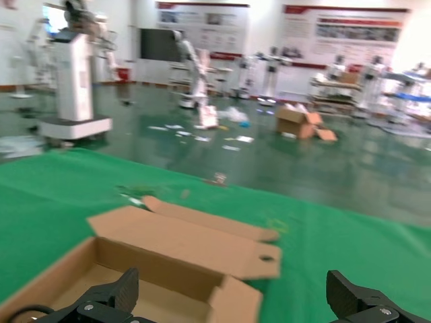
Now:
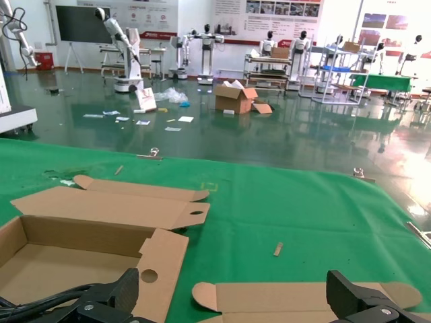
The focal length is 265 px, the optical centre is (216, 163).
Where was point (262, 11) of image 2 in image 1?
[332, 35]
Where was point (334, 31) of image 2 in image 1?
[413, 57]
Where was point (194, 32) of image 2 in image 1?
[260, 54]
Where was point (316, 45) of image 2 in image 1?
[391, 71]
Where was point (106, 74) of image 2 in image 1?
[173, 90]
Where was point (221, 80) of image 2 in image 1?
[282, 102]
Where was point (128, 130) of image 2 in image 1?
[187, 145]
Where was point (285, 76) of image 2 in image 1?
[352, 102]
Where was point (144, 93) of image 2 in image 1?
[206, 111]
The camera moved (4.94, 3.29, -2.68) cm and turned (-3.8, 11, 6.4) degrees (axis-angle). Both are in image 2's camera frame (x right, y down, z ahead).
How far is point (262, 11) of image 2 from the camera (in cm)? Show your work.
Same point in image 1: (332, 35)
Lens distortion: small
With the camera's turn undone = (332, 35) rotated by (3.8, -11, -6.4) degrees = (263, 12)
Shift in x = 263 - 262 = 1 px, too small to triangulate
Depth: about 520.0 cm
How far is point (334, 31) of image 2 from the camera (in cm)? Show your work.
Same point in image 1: (413, 57)
Lens distortion: small
With the camera's turn undone = (413, 57) rotated by (3.8, -11, -6.4) degrees = (335, 32)
Shift in x = 335 - 334 = 1 px, too small to triangulate
Depth: about 510.8 cm
